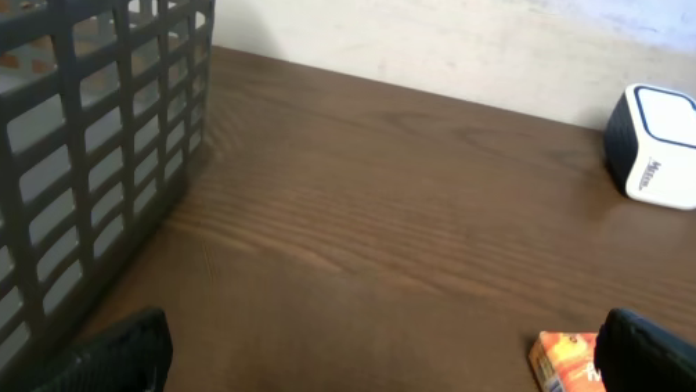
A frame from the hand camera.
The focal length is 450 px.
(1) how far is the hand from the orange box at pixel (574,377) at the finger tips
Solution: 202mm.
